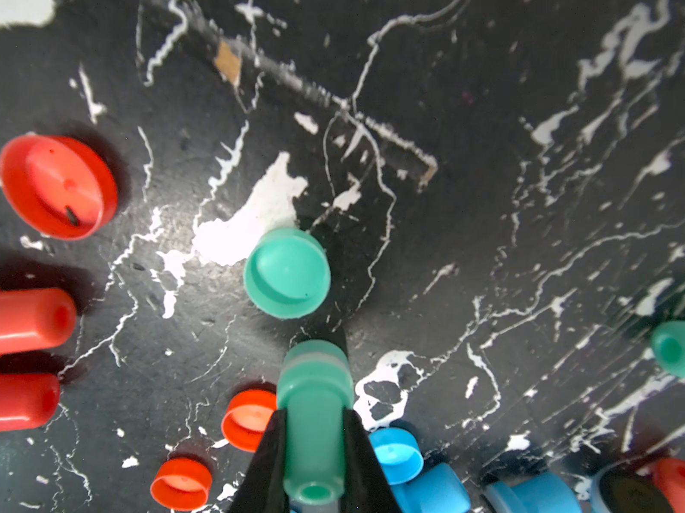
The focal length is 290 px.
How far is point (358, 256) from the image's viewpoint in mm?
94

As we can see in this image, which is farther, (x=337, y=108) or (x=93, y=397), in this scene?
(x=93, y=397)

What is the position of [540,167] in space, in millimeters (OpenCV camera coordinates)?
(56, -24, 88)

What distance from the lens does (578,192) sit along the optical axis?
0.092m

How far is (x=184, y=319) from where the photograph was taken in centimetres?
9.8

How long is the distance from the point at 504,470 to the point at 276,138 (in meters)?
0.173

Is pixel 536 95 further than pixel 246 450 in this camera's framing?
No

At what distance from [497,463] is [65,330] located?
0.186 meters

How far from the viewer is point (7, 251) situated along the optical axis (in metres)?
0.084

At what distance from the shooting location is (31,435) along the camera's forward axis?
116 millimetres

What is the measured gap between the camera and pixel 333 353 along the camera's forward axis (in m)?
0.099

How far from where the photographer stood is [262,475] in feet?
0.203

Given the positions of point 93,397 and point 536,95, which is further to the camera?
point 93,397

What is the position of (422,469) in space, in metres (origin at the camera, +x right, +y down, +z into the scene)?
(0.038, 0.095, 0.141)

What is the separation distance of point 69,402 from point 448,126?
0.559ft

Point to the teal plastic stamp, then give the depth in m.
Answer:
[315, 378], 0.089 m

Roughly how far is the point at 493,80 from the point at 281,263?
2.90 inches

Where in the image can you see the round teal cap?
(287, 273)

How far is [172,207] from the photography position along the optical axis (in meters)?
0.083
